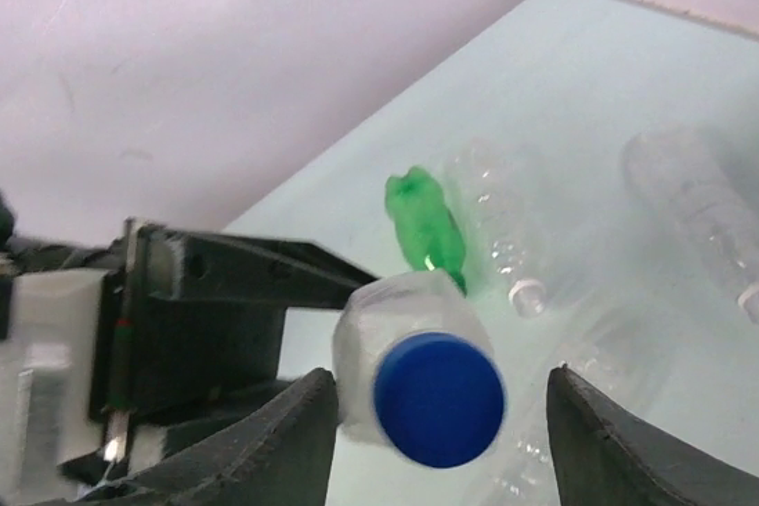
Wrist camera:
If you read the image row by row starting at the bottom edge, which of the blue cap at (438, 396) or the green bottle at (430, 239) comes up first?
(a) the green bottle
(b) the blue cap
b
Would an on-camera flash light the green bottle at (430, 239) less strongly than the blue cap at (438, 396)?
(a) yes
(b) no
a
